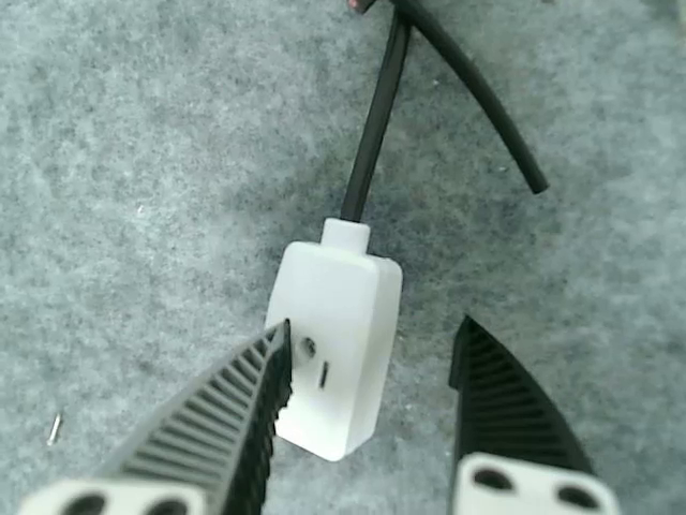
Of the spot at pixel <273, 347> and the spot at pixel <208, 354>, the more distant from the viewpoint is the spot at pixel <208, 354>.
The distance between the lens and the spot at pixel <546, 430> is nine centimetres.
From where the picture was taken, the spot at pixel <528, 17> is about eleven centimetres away.
